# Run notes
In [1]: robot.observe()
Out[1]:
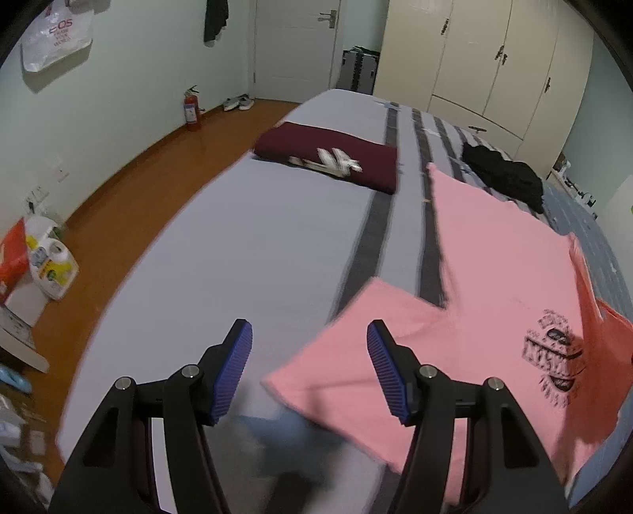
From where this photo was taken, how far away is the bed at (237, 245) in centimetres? 34.7
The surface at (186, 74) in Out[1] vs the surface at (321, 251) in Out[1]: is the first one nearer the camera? no
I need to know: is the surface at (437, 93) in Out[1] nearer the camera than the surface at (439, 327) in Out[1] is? no
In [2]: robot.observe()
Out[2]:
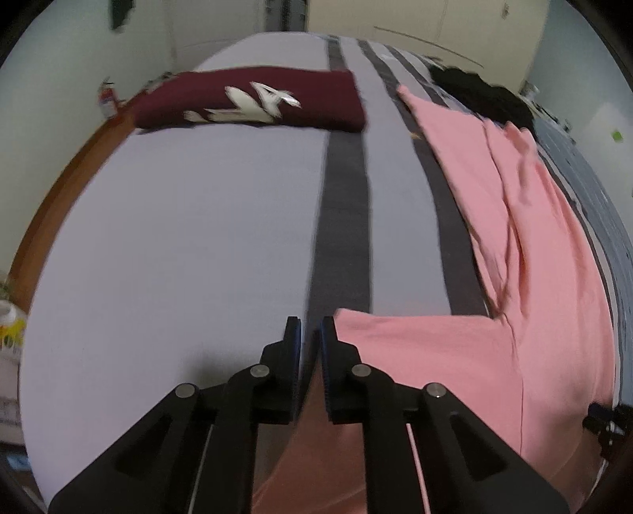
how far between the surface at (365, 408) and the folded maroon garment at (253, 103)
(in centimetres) 31.3
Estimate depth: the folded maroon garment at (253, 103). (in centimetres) 24.9
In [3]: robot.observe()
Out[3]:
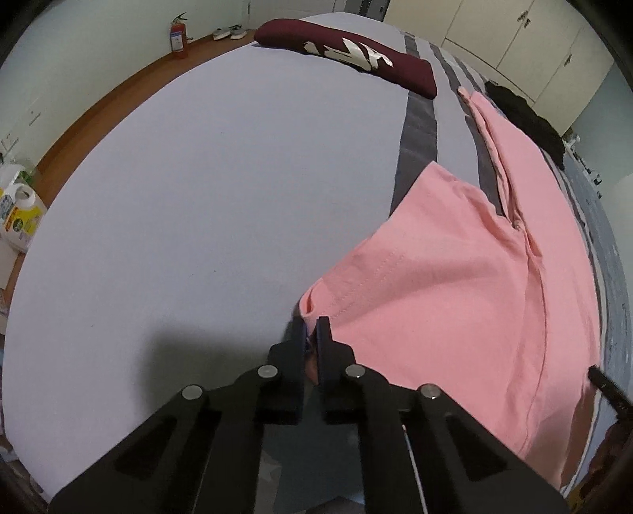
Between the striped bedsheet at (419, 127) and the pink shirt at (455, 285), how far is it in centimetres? 19.6
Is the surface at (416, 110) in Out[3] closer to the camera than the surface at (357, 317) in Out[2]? no
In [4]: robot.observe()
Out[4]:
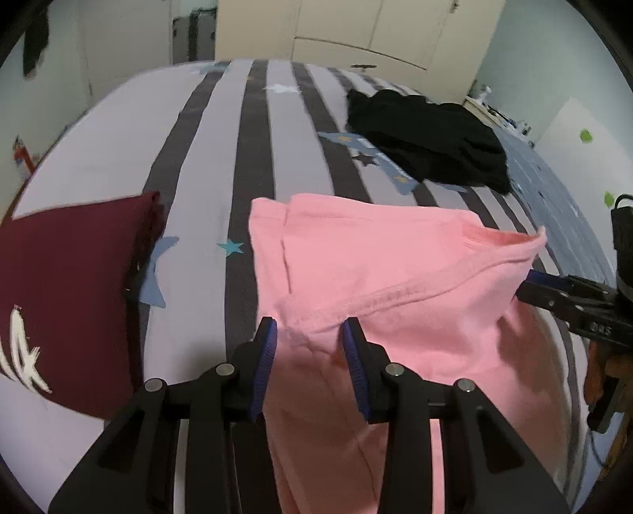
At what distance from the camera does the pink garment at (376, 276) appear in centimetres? 16.7
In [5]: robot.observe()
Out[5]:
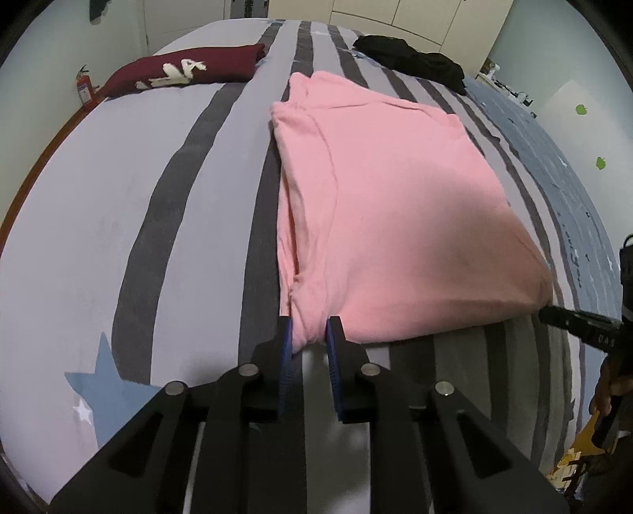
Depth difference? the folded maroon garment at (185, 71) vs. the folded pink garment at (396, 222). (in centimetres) 8.4
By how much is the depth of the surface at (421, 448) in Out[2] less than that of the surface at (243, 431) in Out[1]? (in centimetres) 14.9
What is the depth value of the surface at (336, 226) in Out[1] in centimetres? 38.3
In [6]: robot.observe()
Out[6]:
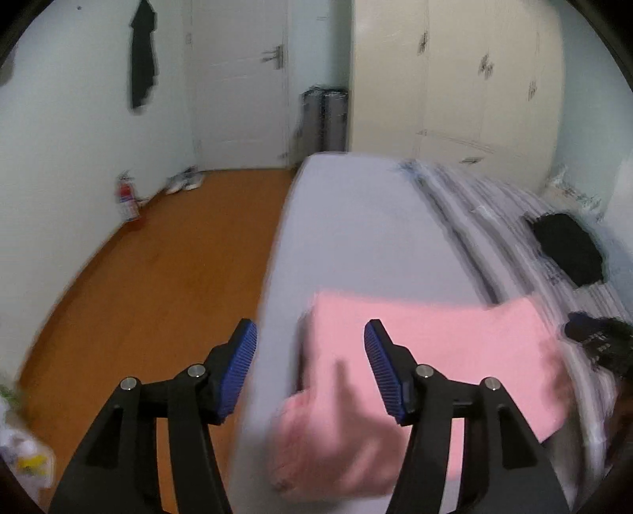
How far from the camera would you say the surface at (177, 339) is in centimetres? 74.1
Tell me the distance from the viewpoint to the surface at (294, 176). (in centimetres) 171.4
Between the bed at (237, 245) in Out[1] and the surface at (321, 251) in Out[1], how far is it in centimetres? 12.2
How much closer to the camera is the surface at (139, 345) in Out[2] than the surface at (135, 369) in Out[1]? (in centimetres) 7.9
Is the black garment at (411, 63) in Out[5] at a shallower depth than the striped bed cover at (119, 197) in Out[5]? no
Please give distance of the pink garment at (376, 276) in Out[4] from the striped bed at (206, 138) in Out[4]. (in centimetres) 25.3
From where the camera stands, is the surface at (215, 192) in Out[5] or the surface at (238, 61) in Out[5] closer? surface at (215, 192) in Out[5]
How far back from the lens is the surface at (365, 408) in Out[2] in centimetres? 6.4
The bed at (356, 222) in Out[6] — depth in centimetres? 39.8
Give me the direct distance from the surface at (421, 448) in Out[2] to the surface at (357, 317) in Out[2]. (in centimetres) 11.0
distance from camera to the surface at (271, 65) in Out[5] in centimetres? 33.1
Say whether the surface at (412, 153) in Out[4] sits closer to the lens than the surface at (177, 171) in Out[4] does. no
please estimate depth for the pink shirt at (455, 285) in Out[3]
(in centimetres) 14.4
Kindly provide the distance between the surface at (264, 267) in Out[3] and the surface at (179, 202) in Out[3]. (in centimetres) 7.8
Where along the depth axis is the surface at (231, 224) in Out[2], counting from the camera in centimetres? 19.7
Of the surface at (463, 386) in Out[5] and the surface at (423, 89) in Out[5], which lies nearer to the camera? surface at (463, 386) in Out[5]
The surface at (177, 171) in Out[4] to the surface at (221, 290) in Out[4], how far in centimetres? 14.8
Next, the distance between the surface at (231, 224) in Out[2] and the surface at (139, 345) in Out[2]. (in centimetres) 12.5
